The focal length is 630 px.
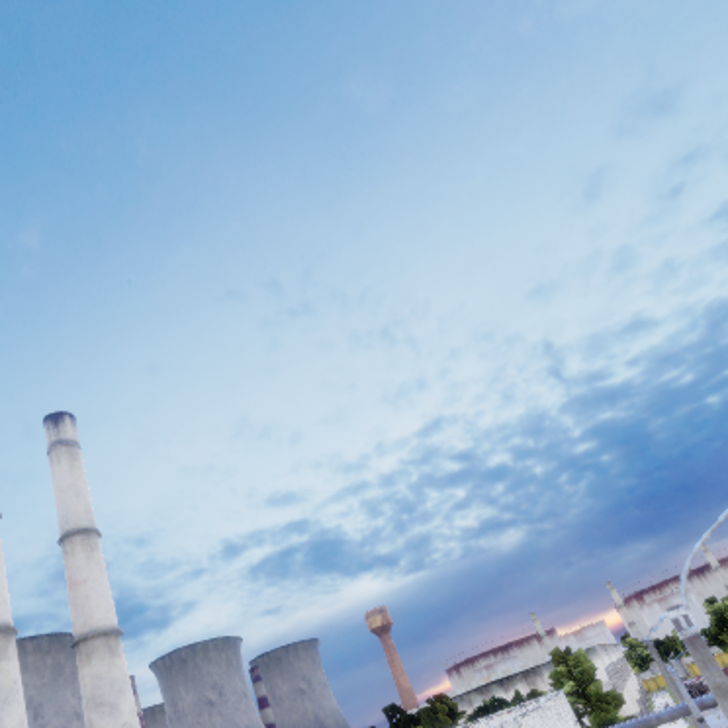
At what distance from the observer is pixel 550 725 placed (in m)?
25.5

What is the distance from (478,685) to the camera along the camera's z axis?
5431 centimetres

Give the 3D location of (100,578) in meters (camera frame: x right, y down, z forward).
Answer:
(-15.01, 12.44, 32.86)

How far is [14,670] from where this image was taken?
24773mm

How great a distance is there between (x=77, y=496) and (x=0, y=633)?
430 inches

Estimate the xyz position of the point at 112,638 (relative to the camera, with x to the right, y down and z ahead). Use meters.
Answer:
(-13.68, 15.15, 30.97)

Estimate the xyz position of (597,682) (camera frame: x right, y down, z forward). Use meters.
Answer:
(14.77, 20.68, 38.95)

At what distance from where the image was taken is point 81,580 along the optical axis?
32.2 m

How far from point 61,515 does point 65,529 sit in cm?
98

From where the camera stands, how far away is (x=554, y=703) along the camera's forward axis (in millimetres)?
29041

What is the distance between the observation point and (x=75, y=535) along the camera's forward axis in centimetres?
3378

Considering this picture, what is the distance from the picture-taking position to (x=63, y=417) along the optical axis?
3839 centimetres

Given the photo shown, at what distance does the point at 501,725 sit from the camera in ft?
61.1

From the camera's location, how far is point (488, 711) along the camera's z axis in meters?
38.3
